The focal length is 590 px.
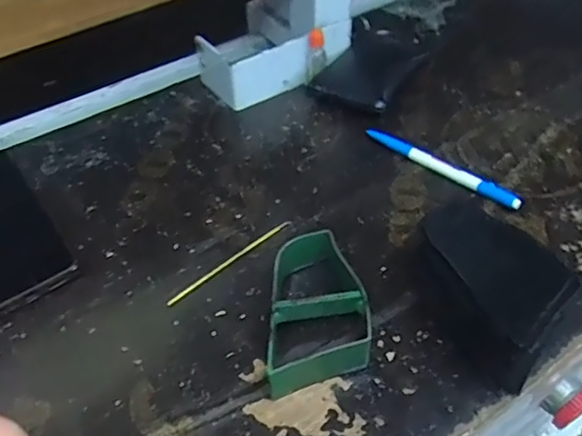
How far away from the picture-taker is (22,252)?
16.40 inches

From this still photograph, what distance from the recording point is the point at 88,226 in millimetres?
444

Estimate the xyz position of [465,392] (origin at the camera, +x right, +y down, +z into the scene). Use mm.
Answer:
(100, 100, 339)

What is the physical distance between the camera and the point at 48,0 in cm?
147.8

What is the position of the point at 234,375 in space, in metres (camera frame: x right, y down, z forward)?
(-0.034, 0.094, 0.354)

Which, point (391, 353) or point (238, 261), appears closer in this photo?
point (391, 353)

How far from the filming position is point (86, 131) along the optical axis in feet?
1.729

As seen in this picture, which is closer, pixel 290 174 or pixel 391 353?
pixel 391 353

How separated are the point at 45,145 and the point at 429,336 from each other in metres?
0.360

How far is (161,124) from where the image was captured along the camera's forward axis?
53.1 centimetres

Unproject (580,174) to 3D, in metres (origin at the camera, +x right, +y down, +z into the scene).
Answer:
(0.230, -0.035, 0.470)

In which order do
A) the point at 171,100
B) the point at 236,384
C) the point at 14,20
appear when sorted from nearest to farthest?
1. the point at 236,384
2. the point at 171,100
3. the point at 14,20

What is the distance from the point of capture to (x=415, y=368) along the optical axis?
352mm

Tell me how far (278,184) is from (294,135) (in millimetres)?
66

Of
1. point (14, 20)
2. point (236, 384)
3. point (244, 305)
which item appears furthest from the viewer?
point (14, 20)

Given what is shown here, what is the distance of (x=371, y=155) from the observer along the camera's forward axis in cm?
49.7

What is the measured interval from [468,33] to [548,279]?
372mm

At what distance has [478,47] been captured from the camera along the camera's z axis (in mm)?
607

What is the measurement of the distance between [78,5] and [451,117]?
4.209 ft

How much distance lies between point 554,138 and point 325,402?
1.026ft

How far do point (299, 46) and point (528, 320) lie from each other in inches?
12.98

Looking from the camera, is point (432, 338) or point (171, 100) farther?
point (171, 100)

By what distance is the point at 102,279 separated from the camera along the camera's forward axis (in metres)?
0.408
